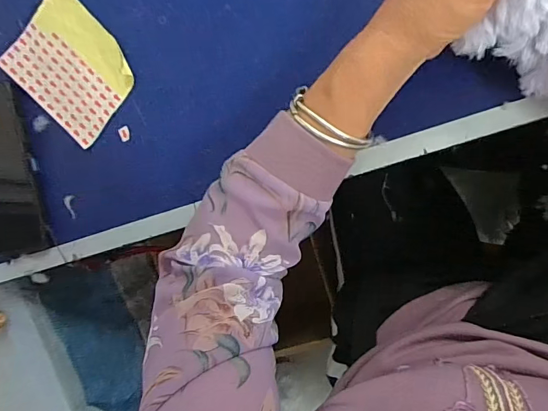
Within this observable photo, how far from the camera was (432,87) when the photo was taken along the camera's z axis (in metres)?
0.33

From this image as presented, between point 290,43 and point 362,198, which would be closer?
point 290,43

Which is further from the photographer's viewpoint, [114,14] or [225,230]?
[114,14]

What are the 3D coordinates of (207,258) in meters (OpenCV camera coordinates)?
(-0.048, 0.041, 0.321)

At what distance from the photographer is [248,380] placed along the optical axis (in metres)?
0.26

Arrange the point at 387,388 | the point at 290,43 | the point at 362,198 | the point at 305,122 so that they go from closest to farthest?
the point at 387,388 < the point at 305,122 < the point at 290,43 < the point at 362,198

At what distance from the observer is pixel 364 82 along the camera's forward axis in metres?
0.29

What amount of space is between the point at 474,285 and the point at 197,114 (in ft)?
1.07

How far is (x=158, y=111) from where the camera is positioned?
1.371 feet

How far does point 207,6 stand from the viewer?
0.40m

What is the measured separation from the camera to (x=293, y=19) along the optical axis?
1.251ft

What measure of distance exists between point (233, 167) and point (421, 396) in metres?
0.21

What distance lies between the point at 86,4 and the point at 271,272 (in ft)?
1.00

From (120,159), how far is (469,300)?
1.226 feet

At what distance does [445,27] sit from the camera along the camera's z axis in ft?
0.85

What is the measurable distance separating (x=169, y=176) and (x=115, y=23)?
14.3 centimetres

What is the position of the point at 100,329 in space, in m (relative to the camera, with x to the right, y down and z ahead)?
(-0.228, 0.169, 0.573)

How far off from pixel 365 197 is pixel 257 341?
31.7cm

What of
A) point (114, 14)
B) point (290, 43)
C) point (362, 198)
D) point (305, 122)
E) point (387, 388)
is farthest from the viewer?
point (362, 198)

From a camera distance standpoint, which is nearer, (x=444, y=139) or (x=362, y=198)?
(x=444, y=139)

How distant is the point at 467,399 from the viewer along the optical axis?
0.24 metres

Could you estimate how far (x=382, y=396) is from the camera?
0.26m

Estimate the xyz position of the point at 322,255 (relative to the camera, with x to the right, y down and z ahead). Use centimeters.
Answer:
(7.6, 7.8, 62.6)
